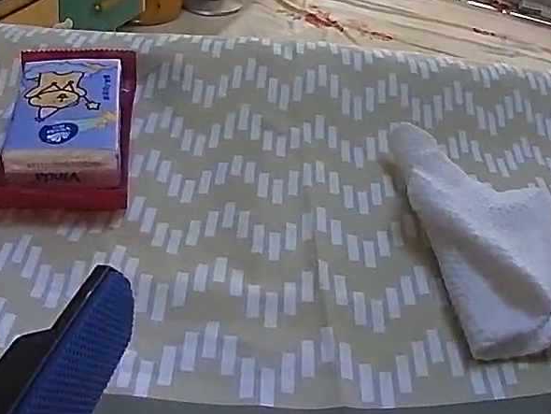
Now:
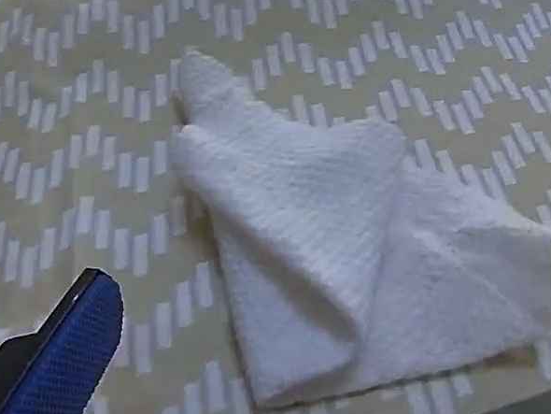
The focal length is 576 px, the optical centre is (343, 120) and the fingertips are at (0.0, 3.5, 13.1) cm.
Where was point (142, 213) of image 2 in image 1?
[367, 228]
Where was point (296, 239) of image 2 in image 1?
[505, 247]
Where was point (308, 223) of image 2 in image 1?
[507, 242]
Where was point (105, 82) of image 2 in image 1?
[326, 133]
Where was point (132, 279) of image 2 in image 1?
[364, 269]
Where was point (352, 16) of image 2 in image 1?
[507, 129]
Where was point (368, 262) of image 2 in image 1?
[546, 271]
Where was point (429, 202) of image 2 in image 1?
out of view
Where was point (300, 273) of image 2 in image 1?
[511, 267]
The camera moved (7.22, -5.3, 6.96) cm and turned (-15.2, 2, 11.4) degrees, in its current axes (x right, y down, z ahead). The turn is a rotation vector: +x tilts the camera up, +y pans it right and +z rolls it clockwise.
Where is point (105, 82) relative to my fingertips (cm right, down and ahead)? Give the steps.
Match in image 1: (326, 133)
Lens distortion: too large to triangulate
Depth ≈ 21.9 cm
Right of the camera ≈ -9.7 cm
Down from the camera ≈ -1.5 cm
Offset = (right, down, depth) − fingertips = (-9.7, -1.5, 21.9) − (0.0, 3.5, 13.1) = (-9.7, -5.0, 8.8) cm
Is that point where the fingertips would close? no
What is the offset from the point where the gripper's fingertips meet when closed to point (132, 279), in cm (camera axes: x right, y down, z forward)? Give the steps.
Match in image 1: (364, 269)
Lens distortion: too large to triangulate
Depth ≈ 16.6 cm
Right of the camera ≈ -6.6 cm
Down from the camera ≈ 5.0 cm
Offset = (right, down, depth) − fingertips = (-6.6, 5.0, 16.6) − (0.0, 3.5, 13.1) = (-6.6, 1.5, 3.5) cm
Is that point where the fingertips would close? no
